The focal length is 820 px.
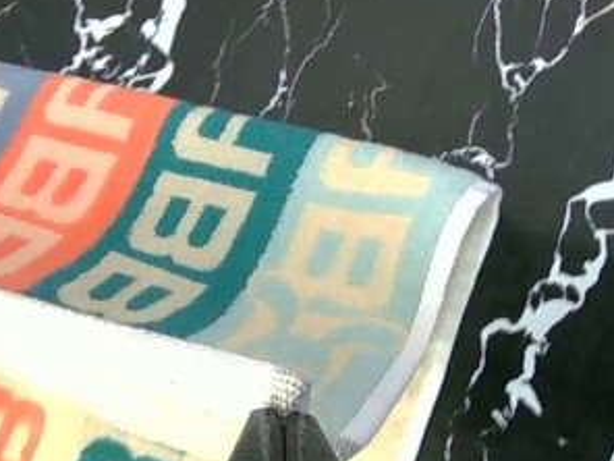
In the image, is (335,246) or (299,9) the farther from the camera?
(299,9)

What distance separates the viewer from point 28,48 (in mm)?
373

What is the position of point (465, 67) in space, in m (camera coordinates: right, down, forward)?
(0.057, -0.058, 0.301)

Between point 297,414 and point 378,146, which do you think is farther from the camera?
point 378,146

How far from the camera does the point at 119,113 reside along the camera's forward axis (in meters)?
0.331

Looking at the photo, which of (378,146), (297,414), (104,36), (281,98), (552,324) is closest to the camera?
(297,414)

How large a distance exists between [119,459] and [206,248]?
8.7 cm

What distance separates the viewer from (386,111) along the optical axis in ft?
1.005

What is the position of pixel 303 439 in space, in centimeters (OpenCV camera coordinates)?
(-0.1, 3.3, 12.6)

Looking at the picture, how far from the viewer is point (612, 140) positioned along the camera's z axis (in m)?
0.277

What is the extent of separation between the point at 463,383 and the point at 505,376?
1.4cm

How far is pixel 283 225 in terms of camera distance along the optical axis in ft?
0.932

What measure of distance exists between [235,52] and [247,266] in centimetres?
10.1

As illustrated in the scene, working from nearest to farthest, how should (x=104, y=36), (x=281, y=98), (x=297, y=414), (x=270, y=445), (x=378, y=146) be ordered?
(x=270, y=445) → (x=297, y=414) → (x=378, y=146) → (x=281, y=98) → (x=104, y=36)

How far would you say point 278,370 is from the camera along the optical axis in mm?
146

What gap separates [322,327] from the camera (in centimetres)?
25.3

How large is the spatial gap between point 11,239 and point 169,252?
0.060 metres

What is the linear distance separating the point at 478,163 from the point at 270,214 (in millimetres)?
75

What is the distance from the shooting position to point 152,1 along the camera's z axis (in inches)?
14.05

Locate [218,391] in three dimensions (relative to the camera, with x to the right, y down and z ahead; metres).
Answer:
(-0.016, 0.030, 0.148)

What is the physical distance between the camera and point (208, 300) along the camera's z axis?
27.0cm

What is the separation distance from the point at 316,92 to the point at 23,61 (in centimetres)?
14.3
